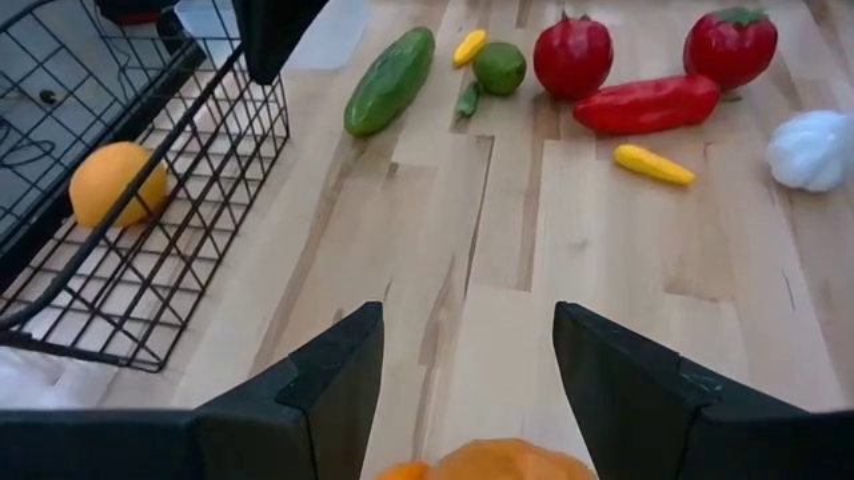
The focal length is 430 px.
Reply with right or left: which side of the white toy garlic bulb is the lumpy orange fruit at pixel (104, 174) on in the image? Left.
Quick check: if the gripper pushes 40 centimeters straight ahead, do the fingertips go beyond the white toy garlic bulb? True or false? True.
